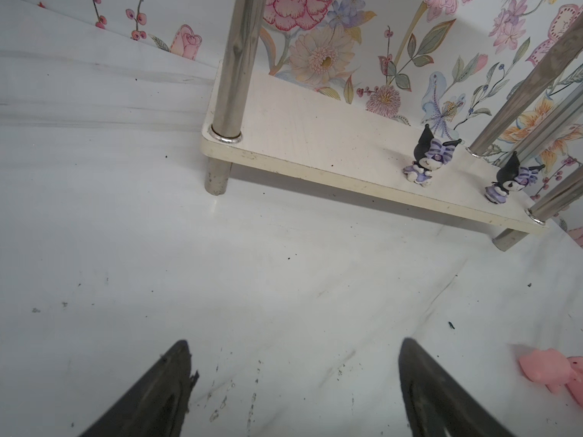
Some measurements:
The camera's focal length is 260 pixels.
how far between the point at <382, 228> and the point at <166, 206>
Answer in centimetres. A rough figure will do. approximately 26 centimetres
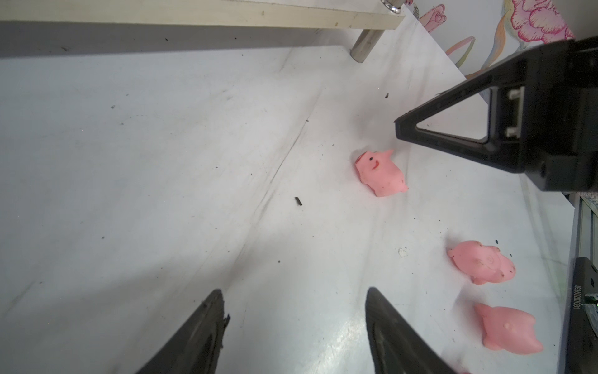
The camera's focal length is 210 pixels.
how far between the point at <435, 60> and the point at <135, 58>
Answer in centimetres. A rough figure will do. approximately 50 centimetres
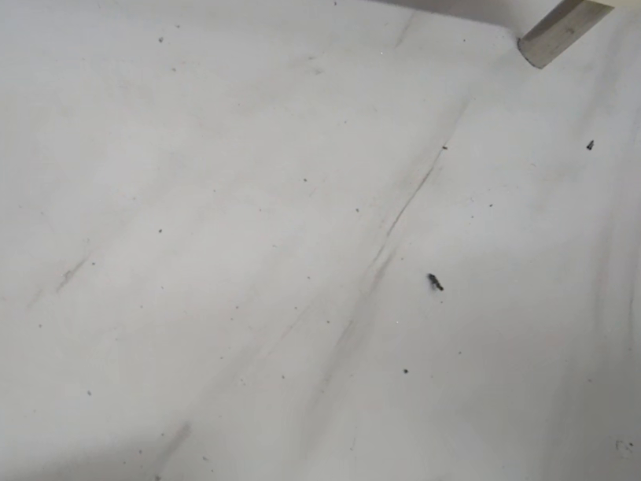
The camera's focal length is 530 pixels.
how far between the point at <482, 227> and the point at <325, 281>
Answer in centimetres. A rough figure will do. approximately 11 centimetres
